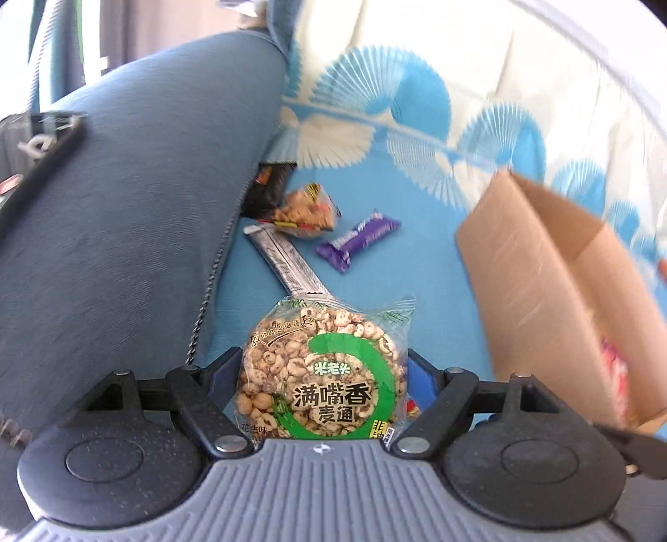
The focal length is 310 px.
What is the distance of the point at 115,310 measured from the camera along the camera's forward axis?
0.352ft

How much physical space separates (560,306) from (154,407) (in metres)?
0.29

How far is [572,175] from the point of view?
1.858 feet

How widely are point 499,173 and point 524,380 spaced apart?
0.33 metres

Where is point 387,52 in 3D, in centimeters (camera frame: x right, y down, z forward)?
(11.4, -40.9, 44.3)

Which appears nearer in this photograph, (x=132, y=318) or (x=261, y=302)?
(x=132, y=318)

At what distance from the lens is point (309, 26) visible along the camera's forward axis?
1.337ft

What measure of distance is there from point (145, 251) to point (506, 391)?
0.524 ft

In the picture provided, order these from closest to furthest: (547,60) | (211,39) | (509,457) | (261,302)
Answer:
(509,457), (261,302), (211,39), (547,60)

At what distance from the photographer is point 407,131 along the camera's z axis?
1.708 ft

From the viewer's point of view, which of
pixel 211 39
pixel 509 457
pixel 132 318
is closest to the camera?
pixel 509 457

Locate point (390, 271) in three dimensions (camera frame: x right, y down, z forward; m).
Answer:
(0.076, -0.009, 0.345)

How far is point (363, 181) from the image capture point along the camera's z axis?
45.0cm

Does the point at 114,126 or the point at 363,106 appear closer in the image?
the point at 114,126

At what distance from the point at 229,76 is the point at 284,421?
313 mm

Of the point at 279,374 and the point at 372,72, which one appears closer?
the point at 279,374

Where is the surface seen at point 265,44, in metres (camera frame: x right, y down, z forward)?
(-0.098, -0.396, 0.407)

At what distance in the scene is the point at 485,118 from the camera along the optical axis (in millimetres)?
510

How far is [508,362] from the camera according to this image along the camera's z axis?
0.27m

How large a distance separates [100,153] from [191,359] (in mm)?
144

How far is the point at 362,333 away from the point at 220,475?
0.09m

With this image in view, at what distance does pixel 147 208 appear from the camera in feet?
0.44

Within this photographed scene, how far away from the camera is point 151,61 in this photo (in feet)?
0.70
